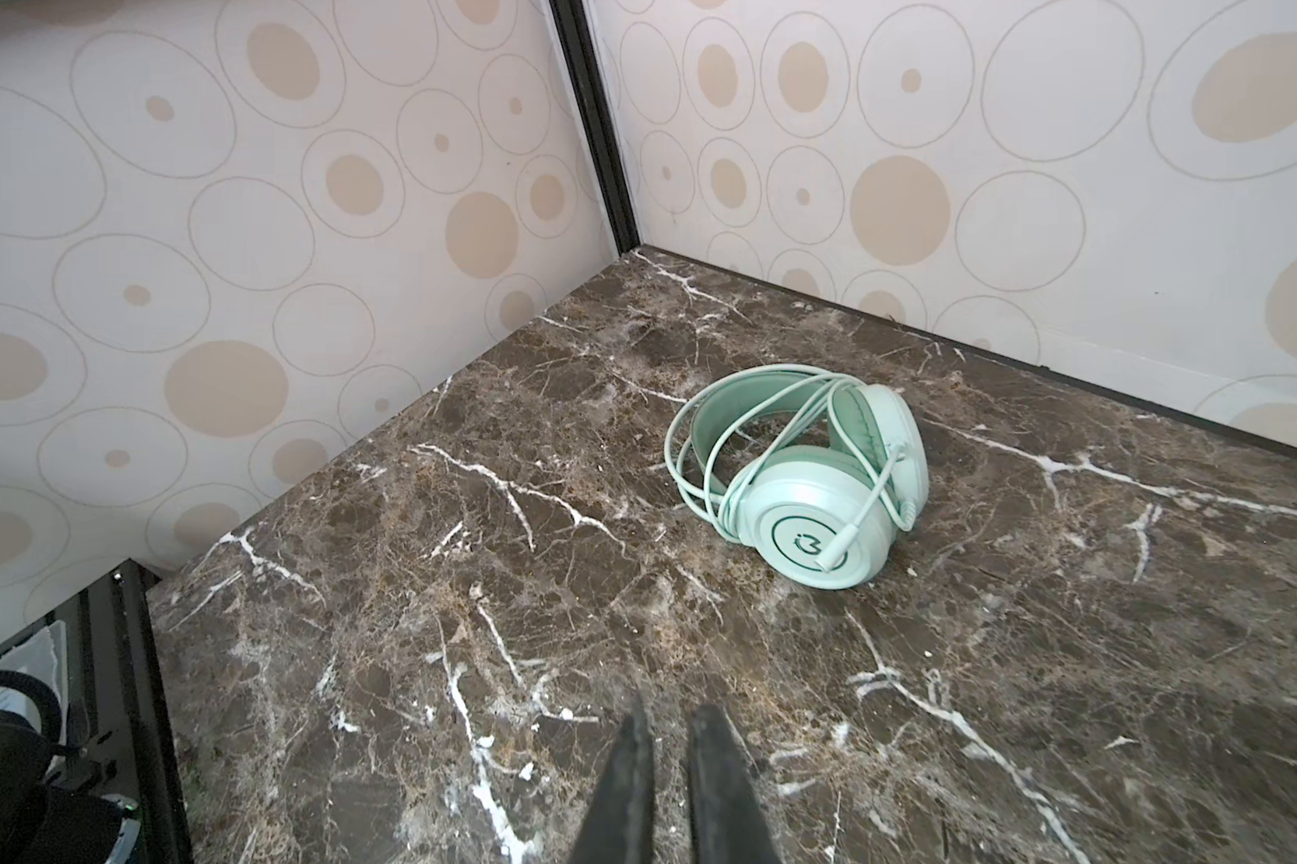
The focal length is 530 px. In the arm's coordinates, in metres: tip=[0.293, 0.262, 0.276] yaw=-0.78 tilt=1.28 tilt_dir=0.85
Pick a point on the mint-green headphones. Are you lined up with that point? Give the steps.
Mint-green headphones: at (804, 475)
Going straight down, the gripper lands: below the picture
Gap right in the picture ≈ 0.058 m
Gap up in the picture ≈ 0.192 m
Picture right, in the arm's axes = (cos(yaw), sin(yaw)) = (cos(-0.78), sin(-0.78)) = (0.711, -0.703)
Picture up, in the arm's axes = (-sin(yaw), cos(yaw)) = (0.703, 0.711)
Move = gap right × picture right + gap up × picture up = 0.058 × (0.711, -0.703) + 0.192 × (0.703, 0.711) = (0.176, 0.096) m
Goal = tip + move = (0.293, 0.262) + (0.176, 0.096) = (0.469, 0.358) m
Distance to move = √(0.176² + 0.096²) = 0.200 m
Lined up (within 0.02 m)? 0.200 ≥ 0.02, so no
